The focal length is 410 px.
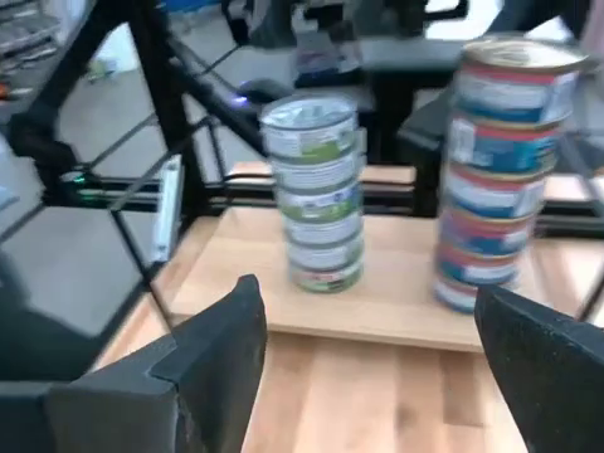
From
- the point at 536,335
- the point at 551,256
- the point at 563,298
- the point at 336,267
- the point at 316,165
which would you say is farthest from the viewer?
the point at 551,256

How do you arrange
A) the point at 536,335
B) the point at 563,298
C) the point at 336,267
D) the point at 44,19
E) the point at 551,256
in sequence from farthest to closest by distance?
the point at 44,19 > the point at 551,256 > the point at 563,298 > the point at 336,267 > the point at 536,335

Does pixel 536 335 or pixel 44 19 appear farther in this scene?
pixel 44 19

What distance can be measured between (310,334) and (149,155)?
8.847 ft

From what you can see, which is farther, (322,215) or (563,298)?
(563,298)

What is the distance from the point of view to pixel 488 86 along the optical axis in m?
0.263

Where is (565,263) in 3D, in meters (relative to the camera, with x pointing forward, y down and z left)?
(0.506, 0.049, -0.348)

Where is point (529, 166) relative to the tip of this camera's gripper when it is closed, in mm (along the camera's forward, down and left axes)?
(179, -64, -147)

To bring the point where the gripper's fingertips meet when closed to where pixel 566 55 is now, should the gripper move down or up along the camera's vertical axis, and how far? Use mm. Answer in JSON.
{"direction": "up", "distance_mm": 134}

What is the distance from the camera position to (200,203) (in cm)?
65.6

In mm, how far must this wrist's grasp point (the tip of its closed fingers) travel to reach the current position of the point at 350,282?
339

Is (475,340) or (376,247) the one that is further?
(376,247)

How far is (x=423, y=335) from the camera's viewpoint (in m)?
0.387

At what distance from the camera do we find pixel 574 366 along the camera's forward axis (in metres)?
0.065

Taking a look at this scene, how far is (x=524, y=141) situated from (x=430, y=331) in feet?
0.662

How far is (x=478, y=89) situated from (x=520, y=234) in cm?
13.2

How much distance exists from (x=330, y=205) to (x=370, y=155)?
0.512m

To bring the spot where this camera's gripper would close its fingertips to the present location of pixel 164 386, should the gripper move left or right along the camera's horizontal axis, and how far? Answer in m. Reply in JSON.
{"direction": "left", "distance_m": 0.039}

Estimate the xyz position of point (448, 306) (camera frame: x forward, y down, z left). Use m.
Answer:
(0.403, 0.082, -0.150)

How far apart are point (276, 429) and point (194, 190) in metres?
0.385

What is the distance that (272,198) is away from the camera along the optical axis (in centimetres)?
64.5

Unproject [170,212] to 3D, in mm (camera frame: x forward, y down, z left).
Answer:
(599, -20, 186)

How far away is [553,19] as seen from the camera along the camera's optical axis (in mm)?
506

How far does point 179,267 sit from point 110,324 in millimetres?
110

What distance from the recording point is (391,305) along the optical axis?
42.1 cm

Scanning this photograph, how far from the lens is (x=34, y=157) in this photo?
659 millimetres

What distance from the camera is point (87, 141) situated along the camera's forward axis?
3161 millimetres
